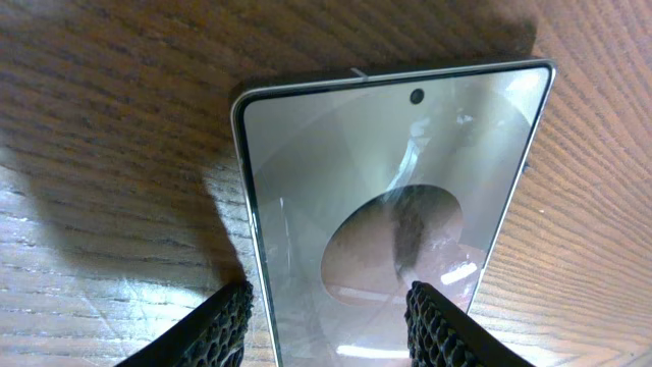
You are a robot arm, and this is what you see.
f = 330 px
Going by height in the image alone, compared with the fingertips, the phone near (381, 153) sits higher.
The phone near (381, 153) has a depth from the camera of 8 cm.
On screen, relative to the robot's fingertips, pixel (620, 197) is higher.
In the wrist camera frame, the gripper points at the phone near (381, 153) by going up.
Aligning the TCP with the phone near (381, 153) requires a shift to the right.
